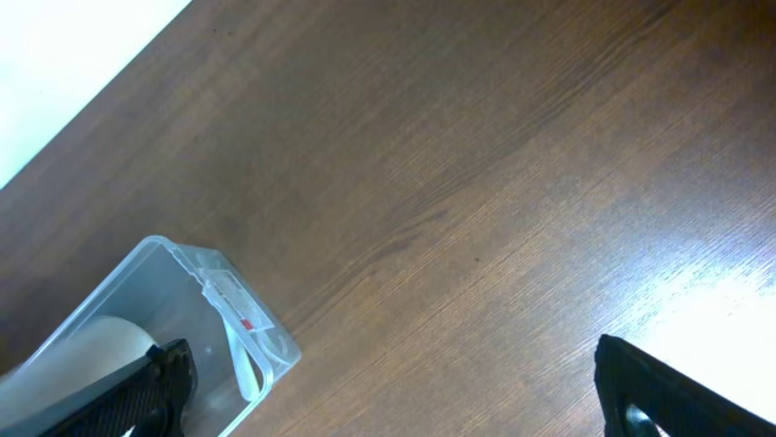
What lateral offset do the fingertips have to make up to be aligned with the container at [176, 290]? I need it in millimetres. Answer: left 248 mm
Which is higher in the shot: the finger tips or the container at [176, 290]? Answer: the container at [176, 290]
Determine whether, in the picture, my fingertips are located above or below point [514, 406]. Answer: above
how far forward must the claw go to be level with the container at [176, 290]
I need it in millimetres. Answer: approx. 310 mm
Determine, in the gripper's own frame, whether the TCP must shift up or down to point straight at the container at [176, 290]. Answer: down
